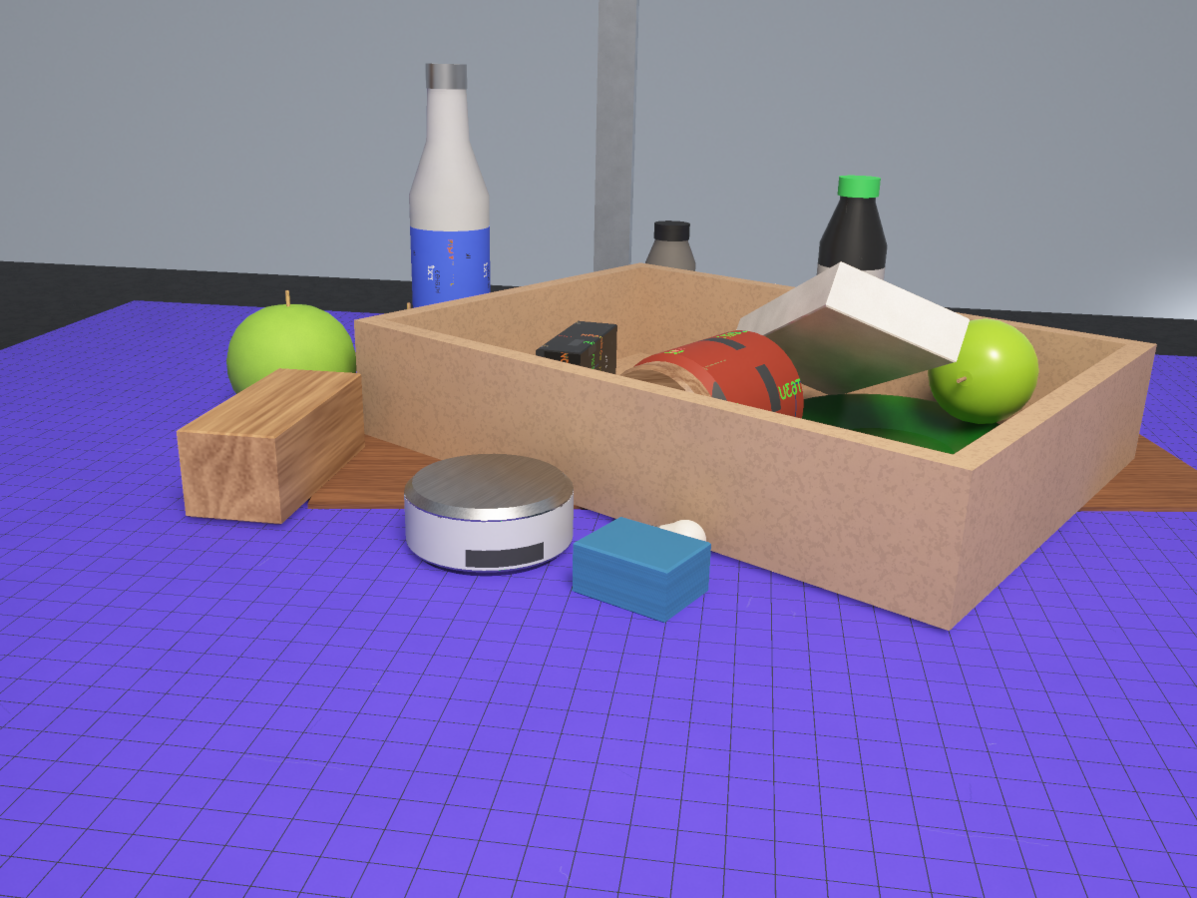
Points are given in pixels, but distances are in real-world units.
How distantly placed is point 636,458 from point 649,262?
15.20 inches

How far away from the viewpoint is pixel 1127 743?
0.41 meters

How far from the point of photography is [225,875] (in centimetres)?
33.0

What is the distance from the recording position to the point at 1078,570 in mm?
546

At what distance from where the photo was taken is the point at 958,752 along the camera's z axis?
398mm

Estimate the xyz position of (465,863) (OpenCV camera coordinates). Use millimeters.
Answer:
(-41, 128, 337)

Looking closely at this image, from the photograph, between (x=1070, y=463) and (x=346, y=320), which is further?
(x=346, y=320)

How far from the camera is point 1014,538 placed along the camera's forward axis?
0.53 meters

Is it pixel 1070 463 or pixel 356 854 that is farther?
pixel 1070 463

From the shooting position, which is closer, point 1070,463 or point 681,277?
point 1070,463

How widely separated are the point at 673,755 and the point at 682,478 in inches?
7.36

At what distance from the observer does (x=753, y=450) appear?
521mm

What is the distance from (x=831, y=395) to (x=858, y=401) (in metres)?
0.02

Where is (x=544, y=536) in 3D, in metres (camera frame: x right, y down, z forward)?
(-0.026, 0.042, 0.527)

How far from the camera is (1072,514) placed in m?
0.60

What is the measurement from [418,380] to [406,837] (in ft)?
1.18

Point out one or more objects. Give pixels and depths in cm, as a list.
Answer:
- block (641, 568): 48.3 cm

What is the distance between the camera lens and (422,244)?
811 mm
